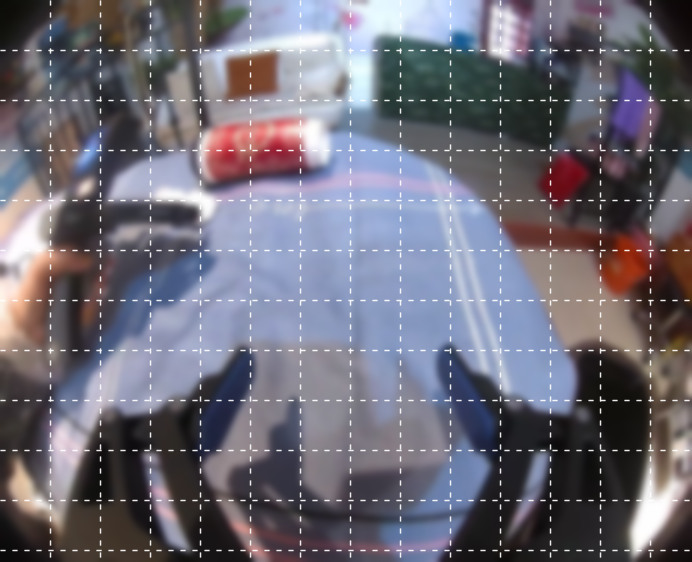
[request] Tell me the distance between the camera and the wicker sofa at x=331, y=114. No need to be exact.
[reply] 1147 millimetres, roughly.
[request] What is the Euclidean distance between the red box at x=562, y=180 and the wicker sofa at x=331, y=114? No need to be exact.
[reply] Straight line: 1378 millimetres.
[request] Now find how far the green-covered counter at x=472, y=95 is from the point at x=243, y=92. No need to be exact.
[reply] 1781 millimetres
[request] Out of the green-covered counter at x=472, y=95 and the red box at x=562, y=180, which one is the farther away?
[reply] Farther: the green-covered counter
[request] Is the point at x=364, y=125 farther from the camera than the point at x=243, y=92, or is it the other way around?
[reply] The point at x=364, y=125 is farther.
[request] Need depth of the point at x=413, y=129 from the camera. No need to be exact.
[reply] Roughly 1777 millimetres.
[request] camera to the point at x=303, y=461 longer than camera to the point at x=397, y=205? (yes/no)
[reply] no
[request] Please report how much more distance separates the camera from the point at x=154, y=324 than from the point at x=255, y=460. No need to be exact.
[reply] 63 millimetres.
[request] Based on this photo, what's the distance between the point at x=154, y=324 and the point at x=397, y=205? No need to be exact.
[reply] They're about 273 millimetres apart.
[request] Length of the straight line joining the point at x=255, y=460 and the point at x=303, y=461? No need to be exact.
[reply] Close to 29 millimetres.
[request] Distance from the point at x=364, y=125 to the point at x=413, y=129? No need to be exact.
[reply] I'd say 382 millimetres.
